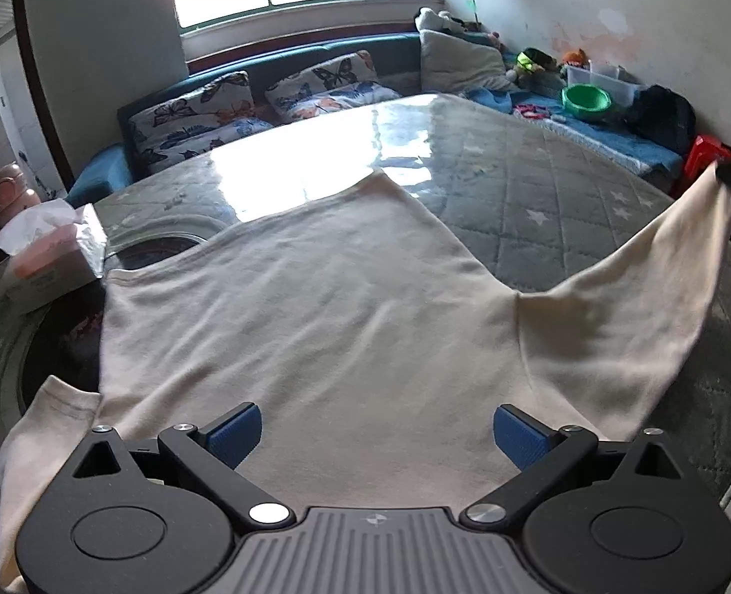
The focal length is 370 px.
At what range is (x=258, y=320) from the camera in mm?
234

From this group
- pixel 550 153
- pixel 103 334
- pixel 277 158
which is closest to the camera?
pixel 103 334

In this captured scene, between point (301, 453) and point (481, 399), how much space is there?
9.2cm

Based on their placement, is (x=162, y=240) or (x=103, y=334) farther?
(x=162, y=240)

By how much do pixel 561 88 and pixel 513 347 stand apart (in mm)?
2157

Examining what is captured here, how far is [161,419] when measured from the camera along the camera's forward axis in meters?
0.185

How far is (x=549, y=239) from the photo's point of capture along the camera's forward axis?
0.896 ft

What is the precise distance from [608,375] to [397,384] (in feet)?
0.393

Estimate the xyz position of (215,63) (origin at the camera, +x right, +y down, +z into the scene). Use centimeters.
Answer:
(-84.1, -130.8, 165.1)

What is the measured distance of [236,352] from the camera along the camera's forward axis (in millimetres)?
218

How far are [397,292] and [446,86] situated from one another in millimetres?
2057

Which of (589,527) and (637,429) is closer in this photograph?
(589,527)

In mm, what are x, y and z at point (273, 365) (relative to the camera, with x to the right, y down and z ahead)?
(-53, 39, 207)

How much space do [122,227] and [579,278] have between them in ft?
1.589

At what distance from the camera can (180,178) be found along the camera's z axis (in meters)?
0.473

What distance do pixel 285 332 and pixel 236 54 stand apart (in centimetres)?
213.3

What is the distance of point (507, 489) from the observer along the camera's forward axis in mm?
66

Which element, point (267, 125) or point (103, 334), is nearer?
point (103, 334)

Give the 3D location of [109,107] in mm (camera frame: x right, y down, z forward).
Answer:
(-1288, -970, 1359)

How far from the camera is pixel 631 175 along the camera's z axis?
14.23 inches

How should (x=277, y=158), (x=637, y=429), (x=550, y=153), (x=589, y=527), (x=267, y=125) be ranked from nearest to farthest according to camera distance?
(x=589, y=527), (x=637, y=429), (x=550, y=153), (x=277, y=158), (x=267, y=125)

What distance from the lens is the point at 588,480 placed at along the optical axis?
77 millimetres

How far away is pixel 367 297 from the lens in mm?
238
